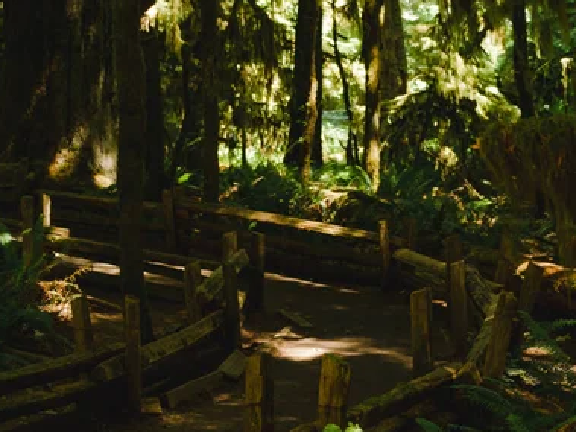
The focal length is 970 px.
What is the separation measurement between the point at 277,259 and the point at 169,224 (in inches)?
81.7

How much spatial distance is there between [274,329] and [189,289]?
231 cm

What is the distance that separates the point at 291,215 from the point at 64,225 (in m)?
4.43

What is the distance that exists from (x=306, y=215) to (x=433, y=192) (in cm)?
389

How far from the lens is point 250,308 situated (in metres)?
13.7

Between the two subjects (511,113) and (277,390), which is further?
(511,113)

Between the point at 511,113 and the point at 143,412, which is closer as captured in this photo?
the point at 143,412

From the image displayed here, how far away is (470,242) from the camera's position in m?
16.4

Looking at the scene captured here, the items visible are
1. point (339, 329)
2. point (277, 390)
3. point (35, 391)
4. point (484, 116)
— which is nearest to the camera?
point (35, 391)

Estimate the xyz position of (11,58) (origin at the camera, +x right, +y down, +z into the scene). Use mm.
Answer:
(-5820, -3312, 20274)

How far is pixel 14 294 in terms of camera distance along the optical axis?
12.1 meters

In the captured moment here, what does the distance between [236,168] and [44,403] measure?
46.0 feet

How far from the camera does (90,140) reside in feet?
67.3

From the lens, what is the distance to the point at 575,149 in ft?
33.0

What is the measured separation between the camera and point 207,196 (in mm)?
17655

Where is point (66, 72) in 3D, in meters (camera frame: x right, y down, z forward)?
(-4.65, -3.01, 20.26)

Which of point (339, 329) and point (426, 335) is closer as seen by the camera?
point (426, 335)

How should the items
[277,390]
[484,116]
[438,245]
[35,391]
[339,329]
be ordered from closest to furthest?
[35,391], [277,390], [339,329], [438,245], [484,116]

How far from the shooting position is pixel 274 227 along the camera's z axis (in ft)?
56.8

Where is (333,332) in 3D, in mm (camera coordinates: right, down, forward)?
(605, 1549, 13016)

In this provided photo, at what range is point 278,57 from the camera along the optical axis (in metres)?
22.8

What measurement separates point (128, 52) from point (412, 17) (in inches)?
1555

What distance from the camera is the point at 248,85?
22299mm
